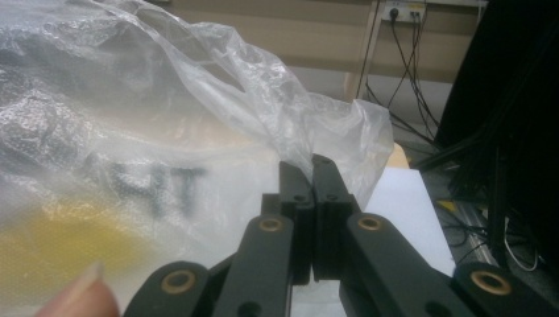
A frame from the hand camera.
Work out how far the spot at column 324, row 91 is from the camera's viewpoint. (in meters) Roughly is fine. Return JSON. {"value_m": 2.1}
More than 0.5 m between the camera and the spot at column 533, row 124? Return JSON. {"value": true}
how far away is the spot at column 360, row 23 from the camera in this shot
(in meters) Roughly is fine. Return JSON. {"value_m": 1.3}
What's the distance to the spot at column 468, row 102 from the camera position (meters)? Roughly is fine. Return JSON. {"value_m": 1.1}
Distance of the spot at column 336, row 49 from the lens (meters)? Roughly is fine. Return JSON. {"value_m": 1.4}
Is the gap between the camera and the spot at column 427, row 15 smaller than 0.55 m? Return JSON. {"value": false}
